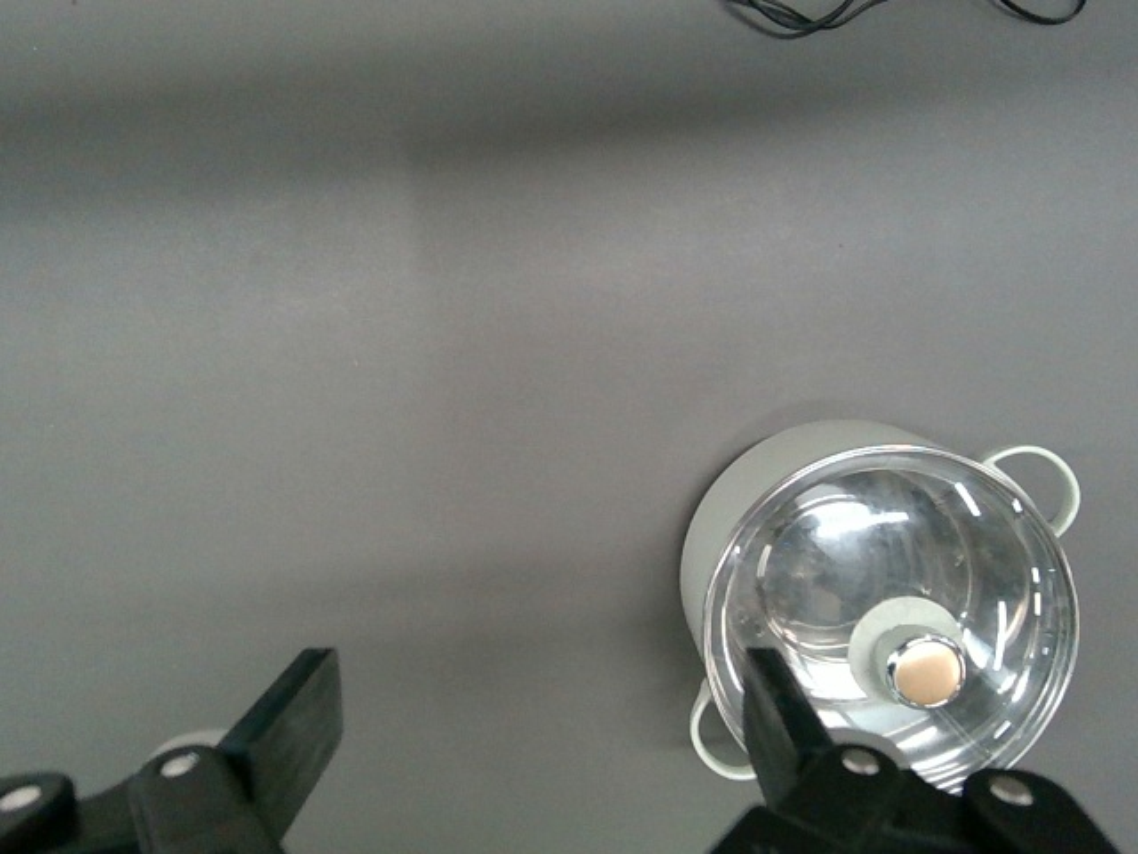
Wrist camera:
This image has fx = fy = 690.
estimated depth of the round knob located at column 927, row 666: 385 millimetres
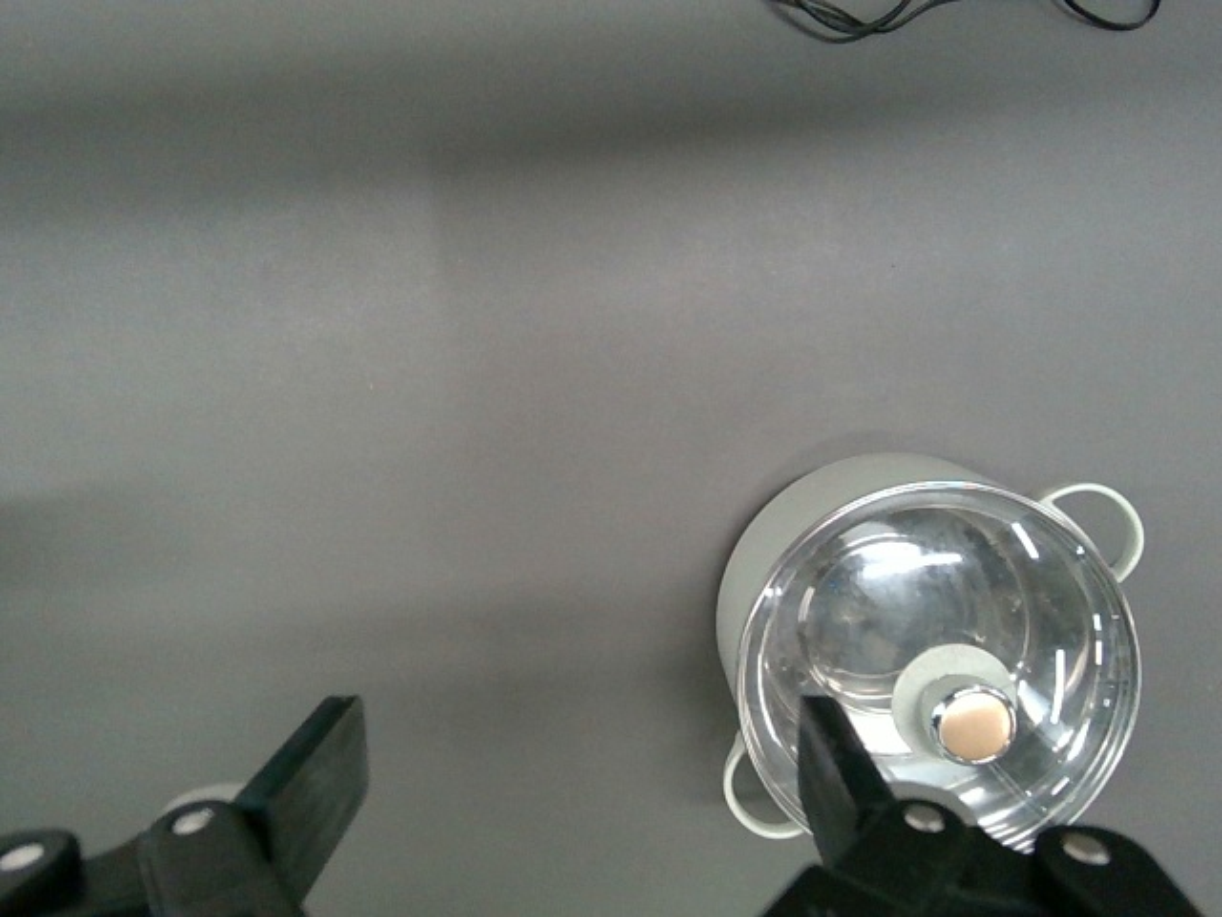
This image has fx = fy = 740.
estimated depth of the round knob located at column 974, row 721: 384 millimetres
